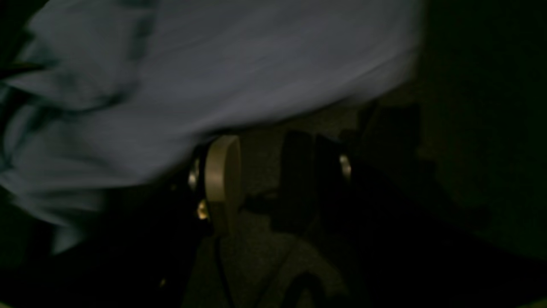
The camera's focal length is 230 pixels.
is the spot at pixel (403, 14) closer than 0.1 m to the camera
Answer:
No
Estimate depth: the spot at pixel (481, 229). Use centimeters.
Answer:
Somewhere near 16.0 cm.
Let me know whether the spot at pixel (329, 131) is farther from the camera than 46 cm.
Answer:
No
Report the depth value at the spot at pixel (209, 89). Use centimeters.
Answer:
Looks like 21.3 cm.
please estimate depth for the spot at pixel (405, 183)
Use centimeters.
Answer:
It's about 17.5 cm away.
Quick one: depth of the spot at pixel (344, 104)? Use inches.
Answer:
It's roughly 7.6 in from the lens.
